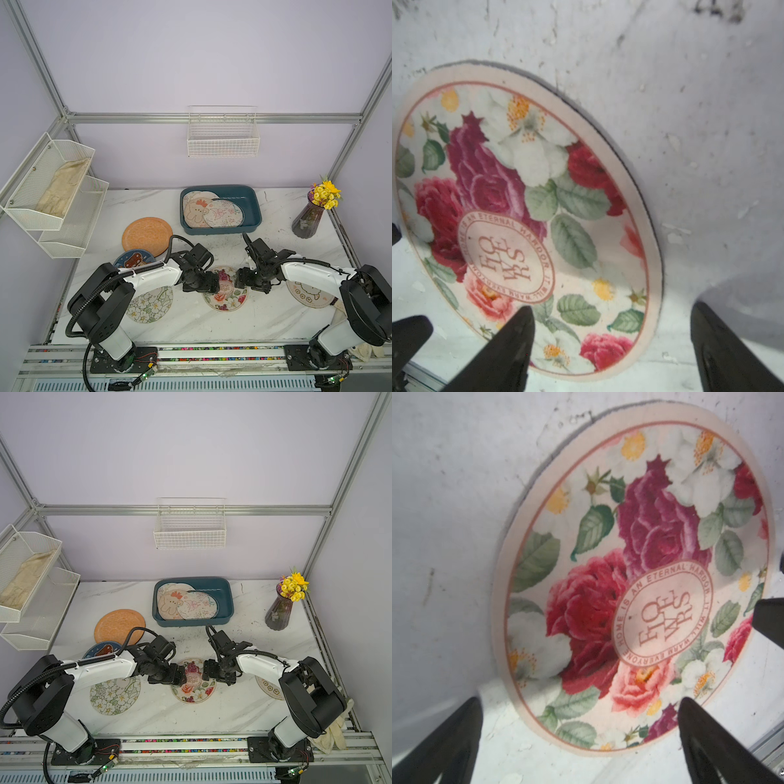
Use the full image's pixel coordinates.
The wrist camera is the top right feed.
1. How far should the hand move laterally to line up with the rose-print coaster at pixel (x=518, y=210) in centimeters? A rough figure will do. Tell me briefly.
Something like 5 centimetres to the left.
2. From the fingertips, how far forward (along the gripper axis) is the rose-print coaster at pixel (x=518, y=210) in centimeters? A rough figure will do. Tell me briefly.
3 centimetres from the fingertips.
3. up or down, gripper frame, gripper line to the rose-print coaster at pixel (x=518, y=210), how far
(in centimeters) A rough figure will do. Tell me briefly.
Should be 3 centimetres up.
